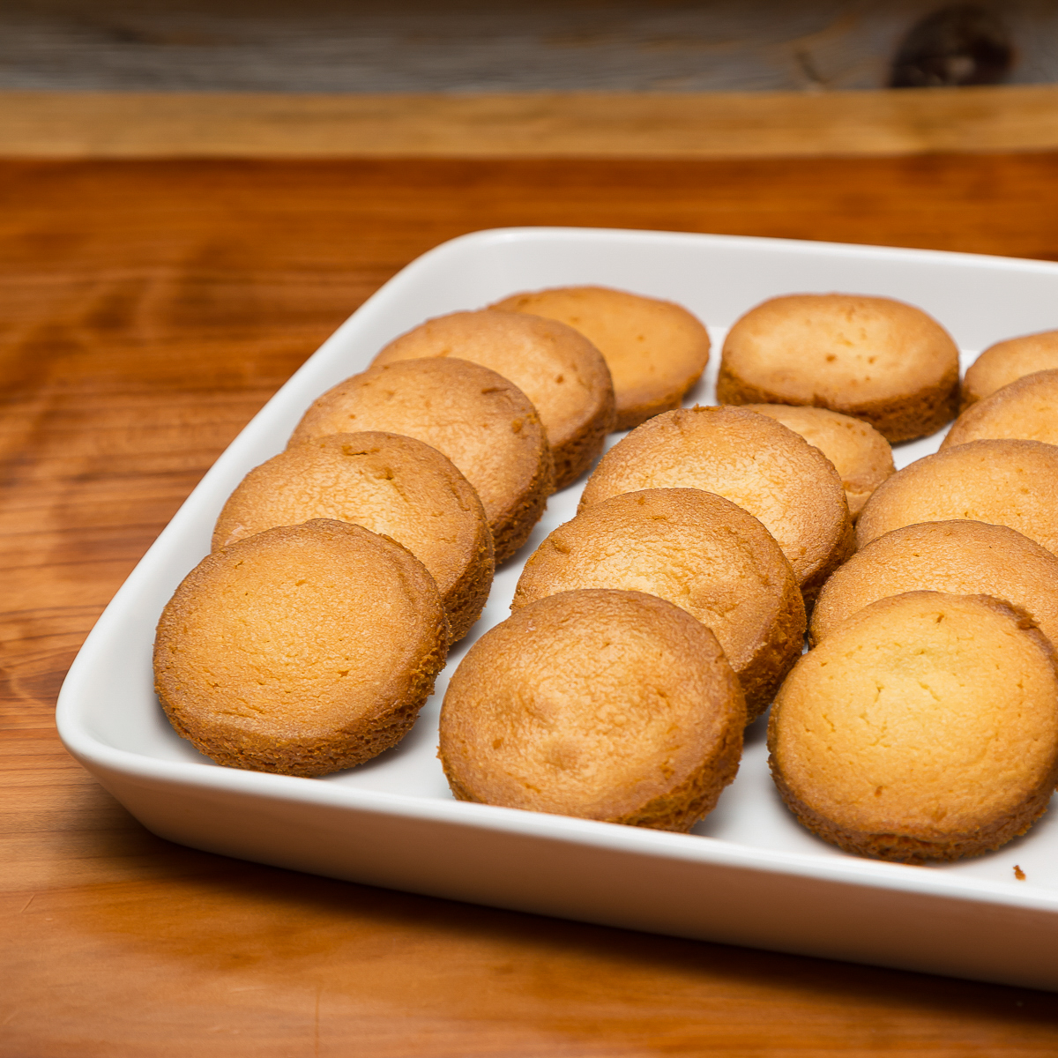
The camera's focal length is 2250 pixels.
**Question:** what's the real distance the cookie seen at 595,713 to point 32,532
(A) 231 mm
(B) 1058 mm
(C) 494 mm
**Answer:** A

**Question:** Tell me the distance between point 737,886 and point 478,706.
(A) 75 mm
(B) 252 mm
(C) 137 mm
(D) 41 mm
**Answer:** A

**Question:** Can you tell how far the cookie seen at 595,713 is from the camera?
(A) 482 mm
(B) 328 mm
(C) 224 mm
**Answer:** A

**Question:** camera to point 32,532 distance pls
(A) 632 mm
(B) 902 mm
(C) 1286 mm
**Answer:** A

